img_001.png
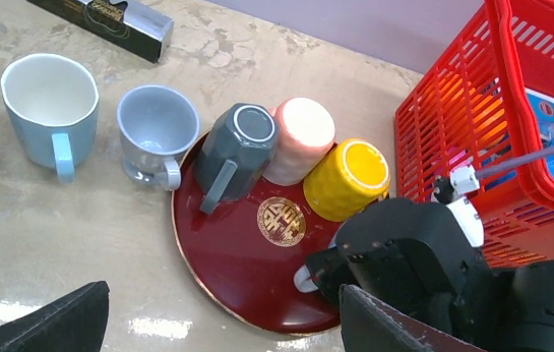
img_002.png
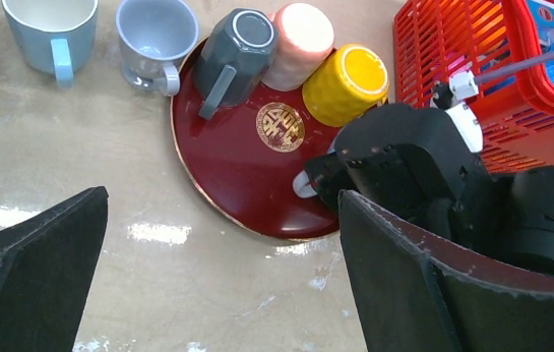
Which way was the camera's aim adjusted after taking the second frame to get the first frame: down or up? up
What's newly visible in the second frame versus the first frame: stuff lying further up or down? down
